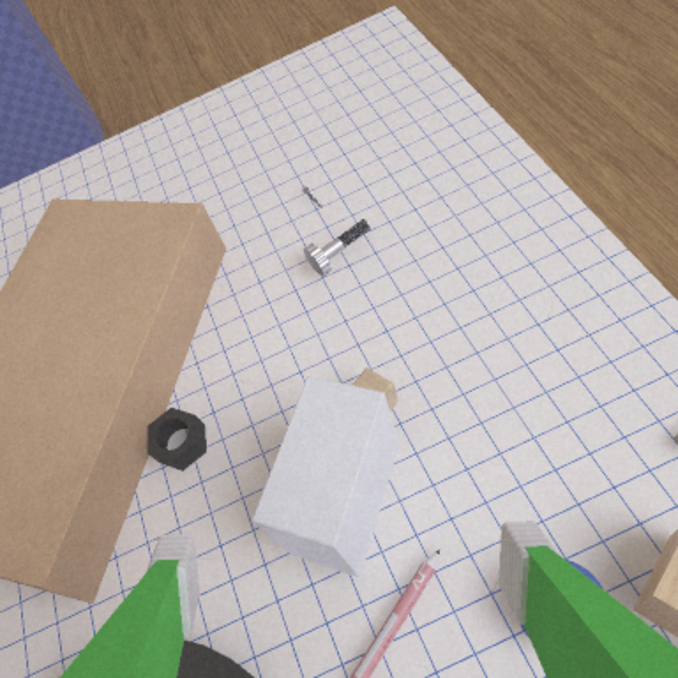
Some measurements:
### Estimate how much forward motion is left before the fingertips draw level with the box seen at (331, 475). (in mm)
126 millimeters

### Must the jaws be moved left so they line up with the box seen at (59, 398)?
yes

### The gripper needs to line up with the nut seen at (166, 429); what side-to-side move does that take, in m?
0.095 meters left

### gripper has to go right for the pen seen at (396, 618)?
yes

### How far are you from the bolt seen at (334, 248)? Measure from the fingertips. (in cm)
29.8 centimeters

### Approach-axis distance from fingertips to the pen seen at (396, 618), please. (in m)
0.127 meters

